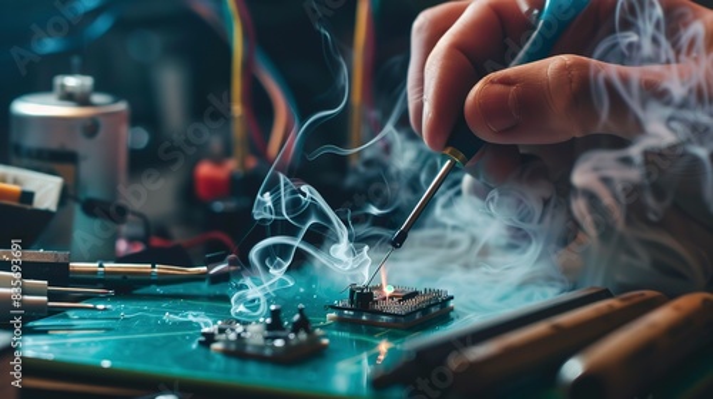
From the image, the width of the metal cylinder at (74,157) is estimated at 5.1 centimetres.
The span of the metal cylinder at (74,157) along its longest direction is 8.5 centimetres.
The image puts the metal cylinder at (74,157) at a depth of 61.1 centimetres.
